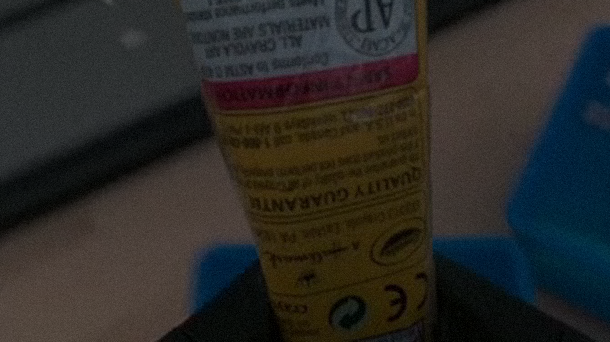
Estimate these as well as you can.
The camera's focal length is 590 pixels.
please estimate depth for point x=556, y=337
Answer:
approximately 7.2cm
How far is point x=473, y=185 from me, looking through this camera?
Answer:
approximately 28.4cm
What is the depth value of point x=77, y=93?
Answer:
approximately 143.9cm
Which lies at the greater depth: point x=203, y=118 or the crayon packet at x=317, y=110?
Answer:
point x=203, y=118
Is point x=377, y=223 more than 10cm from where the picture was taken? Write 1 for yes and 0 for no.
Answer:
0
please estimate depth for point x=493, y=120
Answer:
approximately 30.3cm
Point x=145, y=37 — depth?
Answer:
approximately 153.2cm
